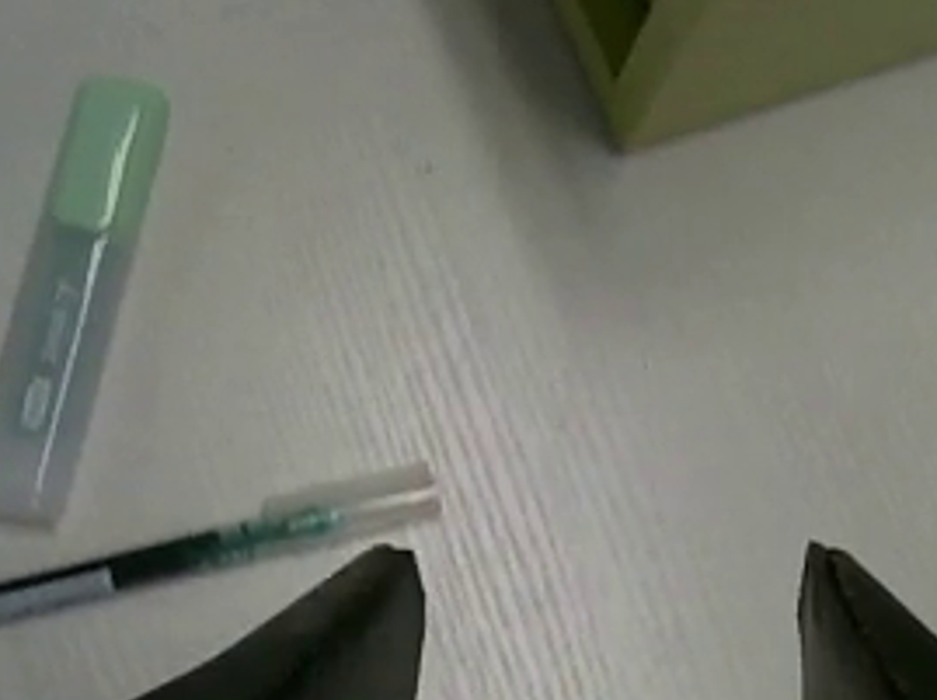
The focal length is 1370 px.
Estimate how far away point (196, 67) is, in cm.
37.6
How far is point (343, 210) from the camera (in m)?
0.377
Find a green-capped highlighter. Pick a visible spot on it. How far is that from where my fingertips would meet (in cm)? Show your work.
Where the fingertips would meet: at (608, 583), depth ~ 14.9 cm
Green-capped highlighter: at (120, 116), depth ~ 36.3 cm
Forward = object depth - fingertip depth = 36.3 - 14.9 = 21.4 cm
Right of the fingertips ~ -14.0 cm
Down from the fingertips ~ -10.1 cm
Distance = sqrt(forward**2 + right**2 + down**2) = sqrt(21.4**2 + (-14.0)**2 + (-10.1)**2) = 27.5 cm
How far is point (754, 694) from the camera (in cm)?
37.5
